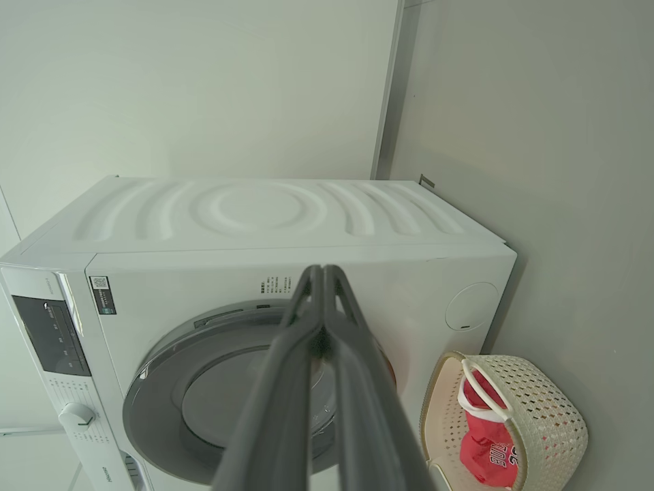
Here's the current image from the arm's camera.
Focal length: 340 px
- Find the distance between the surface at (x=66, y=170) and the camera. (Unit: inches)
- 34.6 inches
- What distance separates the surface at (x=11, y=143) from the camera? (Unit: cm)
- 83.0 centimetres
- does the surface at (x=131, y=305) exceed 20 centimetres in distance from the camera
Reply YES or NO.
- YES
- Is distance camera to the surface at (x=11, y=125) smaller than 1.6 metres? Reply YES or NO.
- YES
